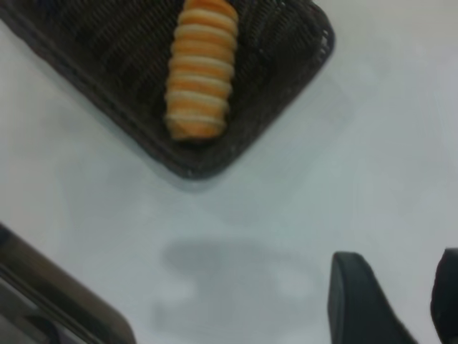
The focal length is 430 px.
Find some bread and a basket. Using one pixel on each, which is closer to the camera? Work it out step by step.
Bread: at (201, 64), depth: about 41.2 cm
Basket: at (109, 46), depth: about 45.7 cm
Depths: 41.2 < 45.7
Closer to the camera: bread
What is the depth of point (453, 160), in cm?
49.1
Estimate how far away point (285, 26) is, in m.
0.42
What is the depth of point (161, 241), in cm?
43.9
